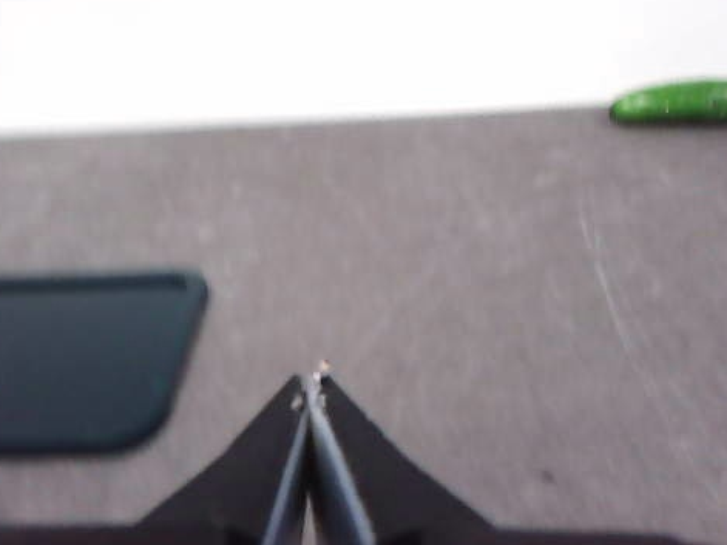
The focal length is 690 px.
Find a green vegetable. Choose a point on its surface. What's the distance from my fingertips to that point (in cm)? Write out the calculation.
Where the fingertips would meet: at (315, 425), depth ~ 12.3 cm
Green vegetable: at (699, 101), depth ~ 67.6 cm
Forward = object depth - fingertip depth = 67.6 - 12.3 = 55.3 cm
Right of the fingertips ~ 37.5 cm
Down from the fingertips ~ -18.2 cm
Straight-line distance = sqrt(forward**2 + right**2 + down**2) = sqrt(55.3**2 + 37.5**2 + (-18.2)**2) = 69.3 cm
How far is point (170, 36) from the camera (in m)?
0.736
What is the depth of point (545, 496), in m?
0.291
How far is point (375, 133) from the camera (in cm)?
73.7
